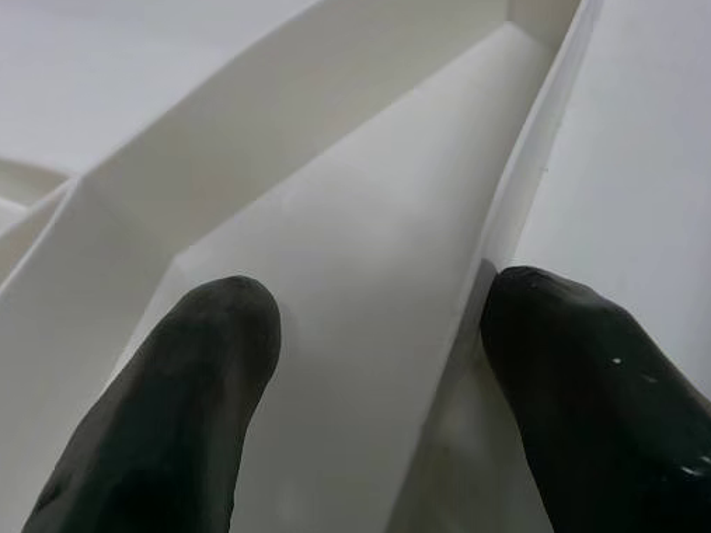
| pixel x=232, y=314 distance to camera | 82 mm. |
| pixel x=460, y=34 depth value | 136 mm. |
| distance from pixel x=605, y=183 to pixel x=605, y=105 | 19 mm. |
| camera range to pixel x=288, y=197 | 133 mm. |
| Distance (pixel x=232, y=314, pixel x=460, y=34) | 93 mm. |
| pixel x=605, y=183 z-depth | 117 mm. |
